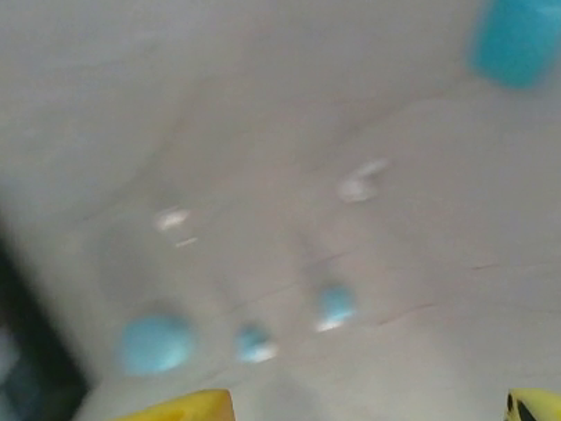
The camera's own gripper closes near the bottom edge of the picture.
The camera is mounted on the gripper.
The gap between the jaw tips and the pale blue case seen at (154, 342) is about thirty-five centimetres.
